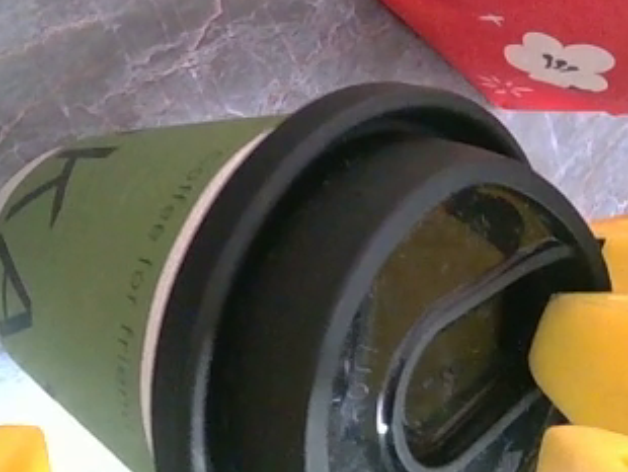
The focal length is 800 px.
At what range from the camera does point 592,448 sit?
85 millimetres

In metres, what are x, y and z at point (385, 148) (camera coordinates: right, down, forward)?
(0.010, -0.013, 0.115)

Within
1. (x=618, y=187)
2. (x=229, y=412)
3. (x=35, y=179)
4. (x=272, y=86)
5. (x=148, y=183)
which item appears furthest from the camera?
(x=618, y=187)

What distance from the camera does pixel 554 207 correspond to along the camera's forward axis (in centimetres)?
12.9

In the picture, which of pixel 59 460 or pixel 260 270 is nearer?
pixel 260 270

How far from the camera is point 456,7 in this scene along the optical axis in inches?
10.20

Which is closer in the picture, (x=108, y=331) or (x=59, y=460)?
(x=108, y=331)

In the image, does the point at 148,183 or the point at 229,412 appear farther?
the point at 148,183

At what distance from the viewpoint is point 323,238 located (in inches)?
4.06

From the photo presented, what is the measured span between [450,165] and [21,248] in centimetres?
9.5

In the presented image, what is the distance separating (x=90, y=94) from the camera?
8.21 inches

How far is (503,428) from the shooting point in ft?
0.46

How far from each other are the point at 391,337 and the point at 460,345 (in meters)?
0.02

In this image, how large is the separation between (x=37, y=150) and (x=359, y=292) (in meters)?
0.13

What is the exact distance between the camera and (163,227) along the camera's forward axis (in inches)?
4.52

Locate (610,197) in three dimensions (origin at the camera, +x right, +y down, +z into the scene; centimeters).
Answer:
(15.6, -2.1, 42.4)

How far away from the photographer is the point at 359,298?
99 millimetres

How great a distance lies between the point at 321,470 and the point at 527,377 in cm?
5.9

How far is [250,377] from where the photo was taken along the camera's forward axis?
0.10 meters

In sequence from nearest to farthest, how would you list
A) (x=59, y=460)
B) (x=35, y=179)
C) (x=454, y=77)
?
(x=35, y=179) → (x=59, y=460) → (x=454, y=77)

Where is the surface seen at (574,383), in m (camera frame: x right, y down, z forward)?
(0.042, 0.024, 0.134)

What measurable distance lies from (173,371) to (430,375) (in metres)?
0.05
